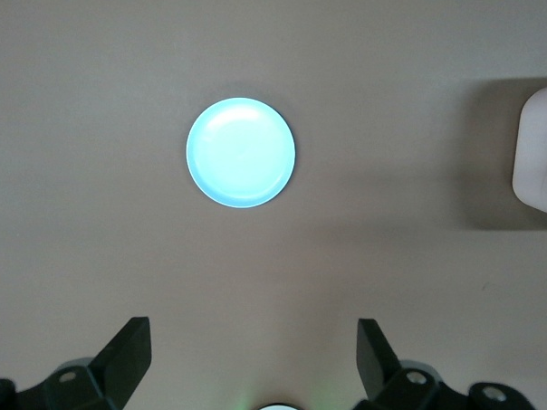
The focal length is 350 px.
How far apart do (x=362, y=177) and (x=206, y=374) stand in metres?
0.500

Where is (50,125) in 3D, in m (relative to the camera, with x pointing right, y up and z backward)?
(-0.396, 0.141, -0.620)

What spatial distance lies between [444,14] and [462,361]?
0.630 metres

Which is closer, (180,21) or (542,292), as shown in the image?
(180,21)

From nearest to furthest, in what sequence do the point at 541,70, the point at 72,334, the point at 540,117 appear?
the point at 540,117 < the point at 541,70 < the point at 72,334

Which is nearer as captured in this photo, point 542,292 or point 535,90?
point 535,90

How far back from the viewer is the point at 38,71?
0.601 m

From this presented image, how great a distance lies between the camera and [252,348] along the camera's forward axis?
694 millimetres

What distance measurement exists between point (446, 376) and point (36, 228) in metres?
0.845

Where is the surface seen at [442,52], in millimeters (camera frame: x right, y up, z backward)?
(273, 246, -561)

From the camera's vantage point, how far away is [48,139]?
62.6 centimetres

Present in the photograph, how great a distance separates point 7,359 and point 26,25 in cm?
65.5

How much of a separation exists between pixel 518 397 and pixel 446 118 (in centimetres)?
57.1

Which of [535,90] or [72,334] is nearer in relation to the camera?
[535,90]

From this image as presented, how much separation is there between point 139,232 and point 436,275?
1.826ft

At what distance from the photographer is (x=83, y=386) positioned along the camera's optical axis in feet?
0.328

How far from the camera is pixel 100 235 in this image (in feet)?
2.164

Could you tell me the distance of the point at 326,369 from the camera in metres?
0.696

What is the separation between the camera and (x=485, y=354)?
0.672m

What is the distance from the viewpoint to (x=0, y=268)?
2.247ft

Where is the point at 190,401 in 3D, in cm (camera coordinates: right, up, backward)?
(-17.3, -41.1, -72.9)

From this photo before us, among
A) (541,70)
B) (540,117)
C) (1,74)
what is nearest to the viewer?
(540,117)

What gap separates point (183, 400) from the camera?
729 millimetres
